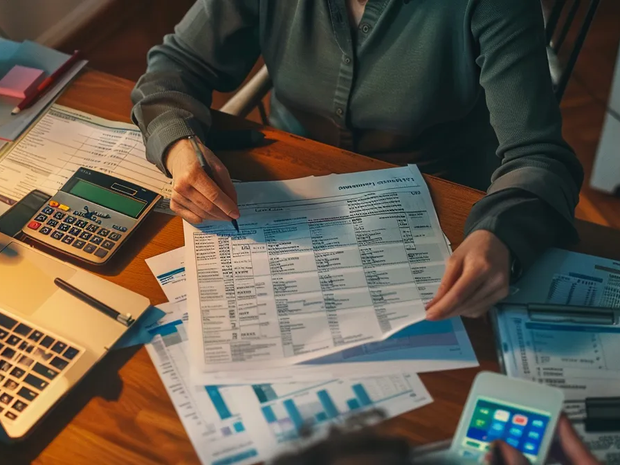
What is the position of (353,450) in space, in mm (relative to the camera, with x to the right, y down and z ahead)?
(29, 150, 557)

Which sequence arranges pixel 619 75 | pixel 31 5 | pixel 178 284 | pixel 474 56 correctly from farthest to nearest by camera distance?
1. pixel 31 5
2. pixel 619 75
3. pixel 474 56
4. pixel 178 284

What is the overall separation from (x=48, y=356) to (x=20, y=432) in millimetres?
91

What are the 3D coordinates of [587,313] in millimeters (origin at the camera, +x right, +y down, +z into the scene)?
(292, 85, 875)

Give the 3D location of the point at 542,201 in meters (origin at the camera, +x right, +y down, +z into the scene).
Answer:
(0.27, -0.04, 0.95)

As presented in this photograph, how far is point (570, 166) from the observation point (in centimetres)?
102

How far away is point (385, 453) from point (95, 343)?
1.33 ft

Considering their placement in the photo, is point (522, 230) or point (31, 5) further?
point (31, 5)

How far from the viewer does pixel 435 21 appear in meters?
1.09

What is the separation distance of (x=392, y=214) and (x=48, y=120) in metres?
0.54

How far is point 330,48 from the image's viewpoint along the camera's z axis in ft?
3.81

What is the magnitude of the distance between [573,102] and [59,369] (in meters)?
2.02

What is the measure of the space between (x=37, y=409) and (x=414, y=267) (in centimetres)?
44

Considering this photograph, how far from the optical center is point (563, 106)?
8.02 ft

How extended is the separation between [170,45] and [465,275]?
2.00 feet

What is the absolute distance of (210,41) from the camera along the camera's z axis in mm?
1185

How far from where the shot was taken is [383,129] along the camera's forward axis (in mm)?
1228

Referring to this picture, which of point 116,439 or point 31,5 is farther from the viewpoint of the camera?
point 31,5

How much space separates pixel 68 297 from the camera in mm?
895

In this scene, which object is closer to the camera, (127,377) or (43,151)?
(127,377)

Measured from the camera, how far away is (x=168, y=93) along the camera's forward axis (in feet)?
3.69

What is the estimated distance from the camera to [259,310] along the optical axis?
0.88 m

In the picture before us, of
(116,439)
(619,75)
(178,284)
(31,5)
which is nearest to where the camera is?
(116,439)
